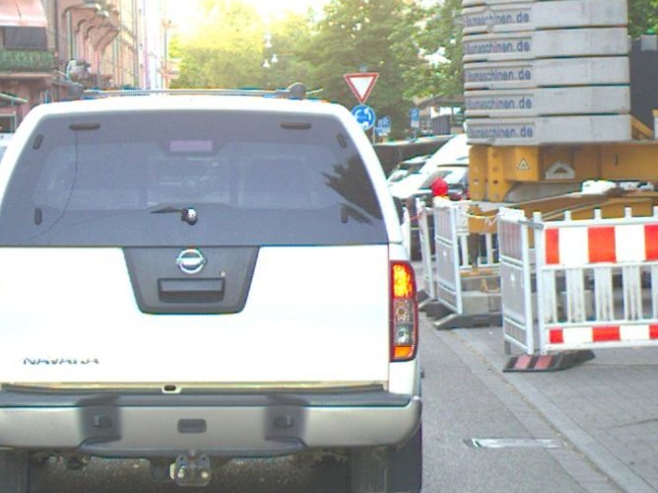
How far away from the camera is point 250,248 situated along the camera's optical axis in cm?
1240

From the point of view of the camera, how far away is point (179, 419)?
12.5 m

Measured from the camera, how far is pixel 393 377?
12.5m

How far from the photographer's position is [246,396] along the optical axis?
12584 mm

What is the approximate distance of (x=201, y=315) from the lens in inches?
491

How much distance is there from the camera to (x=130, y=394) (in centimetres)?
1253

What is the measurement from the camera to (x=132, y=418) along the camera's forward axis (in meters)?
12.4

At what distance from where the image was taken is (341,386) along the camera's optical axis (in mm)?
12529

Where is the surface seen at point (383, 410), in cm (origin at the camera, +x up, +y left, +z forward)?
(-60, -20, 1248)

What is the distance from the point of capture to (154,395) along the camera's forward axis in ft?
41.1

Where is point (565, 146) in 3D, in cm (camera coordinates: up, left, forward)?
(95, -228, 3249)

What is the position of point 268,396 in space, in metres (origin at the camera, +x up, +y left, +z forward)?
(-0.55, 0.22, 12.57)
